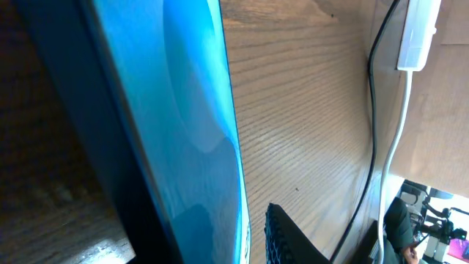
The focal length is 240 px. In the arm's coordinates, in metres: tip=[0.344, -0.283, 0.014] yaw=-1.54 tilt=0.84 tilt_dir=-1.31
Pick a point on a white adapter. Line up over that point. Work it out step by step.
White adapter: at (421, 14)
Spot straight below the gripper: (197, 195)
Gap right in the image ≈ 0.319 m
Gap up in the image ≈ 0.117 m
Image right, in the arm's axes = (cos(yaw), sin(yaw)) = (cos(-1.54), sin(-1.54)) = (0.031, -1.000)
Image up, in the arm's axes = (-sin(yaw), cos(yaw)) = (1.000, 0.031)
Move = gap right × image right + gap up × image up = 0.319 × (0.031, -1.000) + 0.117 × (1.000, 0.031) = (0.127, -0.315) m
Target = tip + move = (0.344, -0.283) + (0.127, -0.315) = (0.471, -0.598) m
Distance to move = √(0.127² + (-0.315)²) = 0.340 m
Lined up already (within 0.02 m)? 0.340 ≥ 0.02, so no
